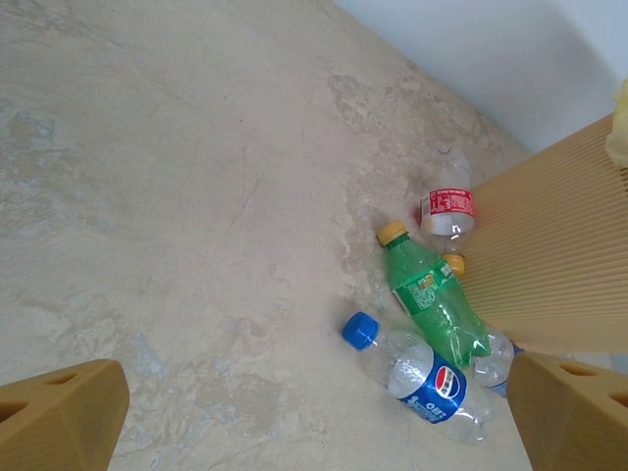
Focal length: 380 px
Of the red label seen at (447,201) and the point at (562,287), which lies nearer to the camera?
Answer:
point at (562,287)
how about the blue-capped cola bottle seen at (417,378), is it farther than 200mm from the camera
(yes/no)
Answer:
Yes
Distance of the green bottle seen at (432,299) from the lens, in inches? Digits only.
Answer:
14.8
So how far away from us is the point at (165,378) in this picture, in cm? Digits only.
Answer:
25.9
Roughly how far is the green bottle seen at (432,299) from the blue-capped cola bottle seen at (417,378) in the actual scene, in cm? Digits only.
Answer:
8.1
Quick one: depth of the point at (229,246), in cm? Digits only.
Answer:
31.7
